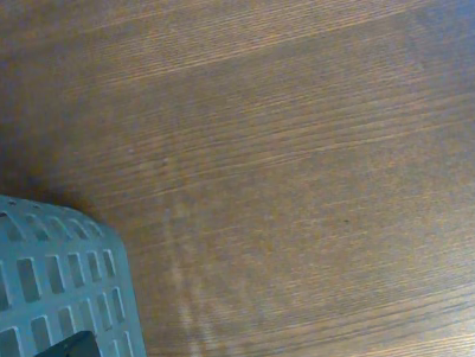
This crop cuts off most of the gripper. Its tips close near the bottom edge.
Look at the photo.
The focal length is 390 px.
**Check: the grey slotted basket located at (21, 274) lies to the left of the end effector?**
yes

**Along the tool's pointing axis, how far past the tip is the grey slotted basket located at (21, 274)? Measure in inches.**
Still 4.2 inches.

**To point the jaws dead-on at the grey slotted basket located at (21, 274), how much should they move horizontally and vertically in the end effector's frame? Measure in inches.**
Move the gripper 6.0 inches to the left and 2.1 inches down.

